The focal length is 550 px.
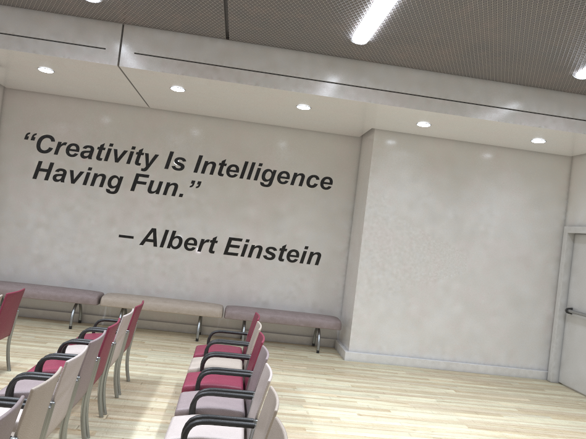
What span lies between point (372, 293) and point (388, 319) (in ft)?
1.52

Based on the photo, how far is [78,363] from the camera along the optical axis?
11.5ft

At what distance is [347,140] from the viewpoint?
29.9 feet

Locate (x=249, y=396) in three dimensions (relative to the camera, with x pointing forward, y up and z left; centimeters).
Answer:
(383, -124, 31)

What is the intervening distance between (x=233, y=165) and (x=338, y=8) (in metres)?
4.08

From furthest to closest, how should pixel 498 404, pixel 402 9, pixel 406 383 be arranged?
pixel 406 383, pixel 498 404, pixel 402 9

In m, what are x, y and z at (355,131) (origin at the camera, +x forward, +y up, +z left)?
(8.66, 1.39, -1.00)

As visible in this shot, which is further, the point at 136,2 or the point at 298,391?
the point at 298,391

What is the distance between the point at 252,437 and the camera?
10.8ft

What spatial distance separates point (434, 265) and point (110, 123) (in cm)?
554

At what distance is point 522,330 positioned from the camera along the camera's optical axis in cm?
851

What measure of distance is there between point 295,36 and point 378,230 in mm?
3338

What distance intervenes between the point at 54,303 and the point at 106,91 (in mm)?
3425

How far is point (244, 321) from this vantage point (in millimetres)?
8470

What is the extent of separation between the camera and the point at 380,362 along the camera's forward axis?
8217 millimetres

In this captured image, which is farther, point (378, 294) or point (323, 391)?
point (378, 294)

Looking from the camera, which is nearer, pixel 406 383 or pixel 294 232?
pixel 406 383

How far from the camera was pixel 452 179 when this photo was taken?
8.42 metres

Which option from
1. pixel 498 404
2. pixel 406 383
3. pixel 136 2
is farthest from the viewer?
pixel 406 383

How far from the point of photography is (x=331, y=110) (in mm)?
7400

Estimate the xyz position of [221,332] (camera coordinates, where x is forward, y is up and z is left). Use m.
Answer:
(6.01, -1.24, 0.79)

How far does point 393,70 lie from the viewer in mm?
6755

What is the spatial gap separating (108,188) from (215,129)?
1945mm
